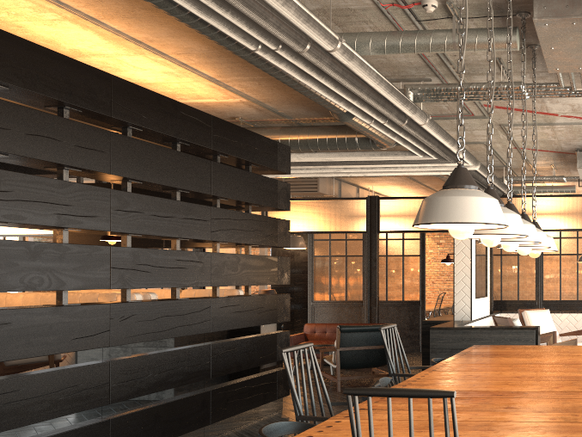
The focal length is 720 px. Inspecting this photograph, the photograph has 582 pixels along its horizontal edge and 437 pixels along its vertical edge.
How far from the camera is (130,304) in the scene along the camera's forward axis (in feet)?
18.6

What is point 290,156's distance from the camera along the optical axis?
26.4 ft

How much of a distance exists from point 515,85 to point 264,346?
3546 millimetres

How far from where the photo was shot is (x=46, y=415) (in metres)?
4.95

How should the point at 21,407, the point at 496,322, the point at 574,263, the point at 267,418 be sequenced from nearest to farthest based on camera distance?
1. the point at 21,407
2. the point at 267,418
3. the point at 496,322
4. the point at 574,263

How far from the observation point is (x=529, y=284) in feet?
40.2

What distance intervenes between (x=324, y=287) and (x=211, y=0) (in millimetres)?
10218

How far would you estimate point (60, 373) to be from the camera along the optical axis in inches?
199

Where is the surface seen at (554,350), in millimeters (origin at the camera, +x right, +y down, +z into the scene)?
(1938, 1008, 5197)

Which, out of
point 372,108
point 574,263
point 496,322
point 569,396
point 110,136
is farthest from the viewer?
point 574,263

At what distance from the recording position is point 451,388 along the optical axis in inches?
142

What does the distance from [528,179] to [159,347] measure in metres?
6.65

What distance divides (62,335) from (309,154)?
4136mm

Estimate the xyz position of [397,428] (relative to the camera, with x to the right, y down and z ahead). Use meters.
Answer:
(0.38, 0.80, 2.72)

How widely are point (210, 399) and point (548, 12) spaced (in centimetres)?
426

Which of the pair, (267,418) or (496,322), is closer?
(267,418)

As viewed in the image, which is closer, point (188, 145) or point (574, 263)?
point (188, 145)

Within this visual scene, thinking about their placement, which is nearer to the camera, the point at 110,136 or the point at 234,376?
the point at 110,136

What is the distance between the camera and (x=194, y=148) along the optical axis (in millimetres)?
6696

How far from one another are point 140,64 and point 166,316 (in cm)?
209

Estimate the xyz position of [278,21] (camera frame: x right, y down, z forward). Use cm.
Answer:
(-5, -105, 418)

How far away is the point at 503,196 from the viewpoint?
37.8 feet

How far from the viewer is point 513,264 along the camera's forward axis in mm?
12402
